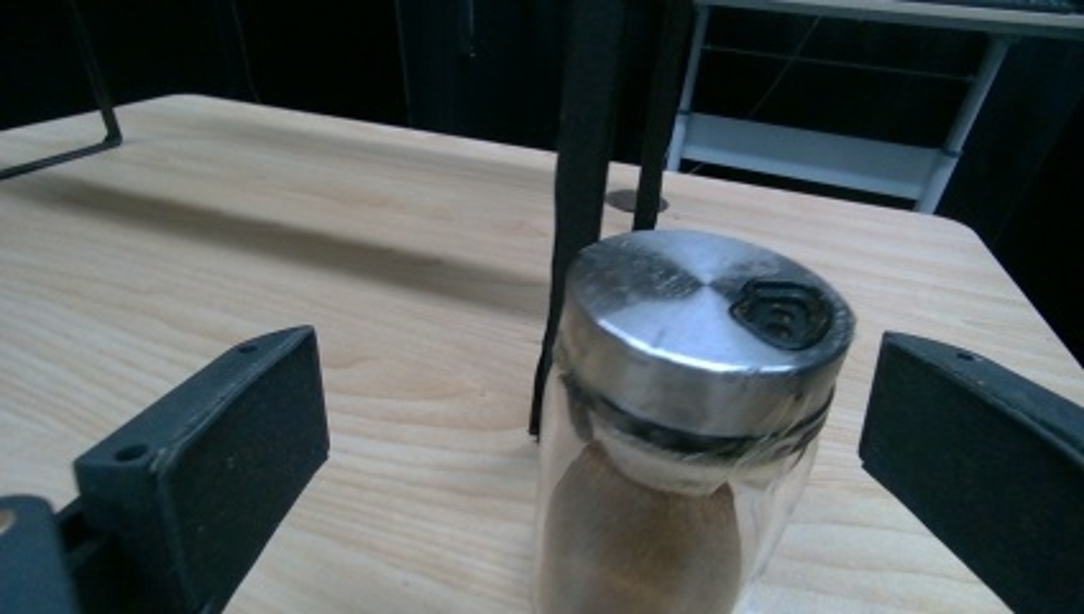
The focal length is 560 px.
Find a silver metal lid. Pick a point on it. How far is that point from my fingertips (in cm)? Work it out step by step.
Where the fingertips would meet: pixel (584, 349), depth ≈ 11.2 cm
Silver metal lid: pixel (706, 336), depth ≈ 9.4 cm
Ahead = object depth - fingertip depth = 9.4 - 11.2 = -1.8 cm
Right of the fingertips ≈ 1.9 cm
Down from the fingertips ≈ -0.4 cm
Distance = √(ahead² + right² + down²) = √((-1.8)² + 1.9² + (-0.4)²) = 2.6 cm
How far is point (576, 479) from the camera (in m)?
0.12
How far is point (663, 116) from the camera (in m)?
0.32
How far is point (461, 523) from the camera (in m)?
0.18
